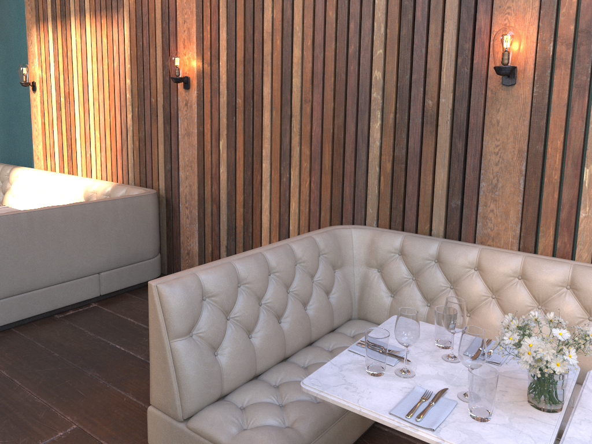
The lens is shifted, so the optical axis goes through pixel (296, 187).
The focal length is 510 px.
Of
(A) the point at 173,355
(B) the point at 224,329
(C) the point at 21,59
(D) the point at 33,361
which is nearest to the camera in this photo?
(A) the point at 173,355

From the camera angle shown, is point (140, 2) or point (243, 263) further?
point (140, 2)

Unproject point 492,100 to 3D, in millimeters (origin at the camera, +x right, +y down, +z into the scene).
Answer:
(1150, -508, 2997)

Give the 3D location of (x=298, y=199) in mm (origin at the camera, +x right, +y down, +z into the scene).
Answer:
(16, 94, 3929)

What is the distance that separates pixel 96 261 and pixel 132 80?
183 cm

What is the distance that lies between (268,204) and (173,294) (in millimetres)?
1909

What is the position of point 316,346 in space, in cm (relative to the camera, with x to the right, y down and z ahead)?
(12, 90, 291)

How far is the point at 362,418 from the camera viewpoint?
2482 millimetres

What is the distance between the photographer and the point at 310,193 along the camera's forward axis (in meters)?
3.88

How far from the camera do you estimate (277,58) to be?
3.90 metres

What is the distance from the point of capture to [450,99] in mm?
3130

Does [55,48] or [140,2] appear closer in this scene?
[140,2]

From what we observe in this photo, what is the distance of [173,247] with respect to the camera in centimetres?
490

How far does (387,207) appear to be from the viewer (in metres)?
3.47

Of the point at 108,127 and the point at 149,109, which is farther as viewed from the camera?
the point at 108,127

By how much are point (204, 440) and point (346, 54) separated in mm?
2533

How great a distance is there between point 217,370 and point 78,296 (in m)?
2.25

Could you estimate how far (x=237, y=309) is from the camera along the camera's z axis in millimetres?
2539

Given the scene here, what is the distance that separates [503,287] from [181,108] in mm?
3101

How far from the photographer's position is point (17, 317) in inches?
148

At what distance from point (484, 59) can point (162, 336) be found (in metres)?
2.32

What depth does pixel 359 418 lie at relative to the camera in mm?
2465

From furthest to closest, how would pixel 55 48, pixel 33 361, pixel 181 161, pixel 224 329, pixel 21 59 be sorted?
pixel 21 59, pixel 55 48, pixel 181 161, pixel 33 361, pixel 224 329
